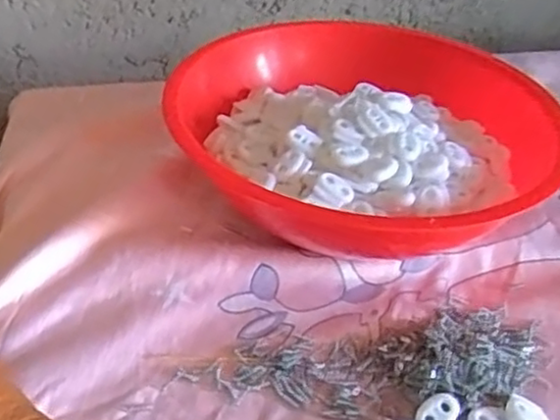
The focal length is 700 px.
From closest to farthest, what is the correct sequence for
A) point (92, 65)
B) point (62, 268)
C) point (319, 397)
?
point (319, 397), point (62, 268), point (92, 65)

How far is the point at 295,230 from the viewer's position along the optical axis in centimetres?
38.5

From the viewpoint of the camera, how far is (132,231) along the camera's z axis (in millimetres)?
431

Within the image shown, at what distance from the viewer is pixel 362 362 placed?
365 millimetres

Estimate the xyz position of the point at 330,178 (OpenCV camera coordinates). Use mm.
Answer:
(28, -17, 378)

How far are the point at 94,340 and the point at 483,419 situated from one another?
201 millimetres

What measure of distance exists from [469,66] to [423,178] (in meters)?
0.143

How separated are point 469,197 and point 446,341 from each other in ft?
0.278

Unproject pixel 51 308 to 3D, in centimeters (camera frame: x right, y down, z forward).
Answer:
(-12.4, 5.3, 38.2)

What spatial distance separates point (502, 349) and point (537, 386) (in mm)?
25

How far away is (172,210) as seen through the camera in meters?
0.448

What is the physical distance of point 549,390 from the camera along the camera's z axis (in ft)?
1.192

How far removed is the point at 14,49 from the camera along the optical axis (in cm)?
72.9

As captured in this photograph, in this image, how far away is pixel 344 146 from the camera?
0.400 m

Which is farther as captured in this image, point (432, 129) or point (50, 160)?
point (50, 160)

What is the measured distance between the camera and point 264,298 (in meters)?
0.400

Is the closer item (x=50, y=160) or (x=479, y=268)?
(x=479, y=268)

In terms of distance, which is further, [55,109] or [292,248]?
[55,109]

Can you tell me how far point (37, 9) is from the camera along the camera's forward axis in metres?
0.710

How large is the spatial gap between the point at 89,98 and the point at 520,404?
38.7cm

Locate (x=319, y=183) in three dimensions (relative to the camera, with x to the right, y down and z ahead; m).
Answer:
(0.021, -0.014, 0.375)

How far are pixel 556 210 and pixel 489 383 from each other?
0.579 feet

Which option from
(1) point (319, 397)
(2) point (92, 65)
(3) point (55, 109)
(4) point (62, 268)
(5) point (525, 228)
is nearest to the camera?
(1) point (319, 397)
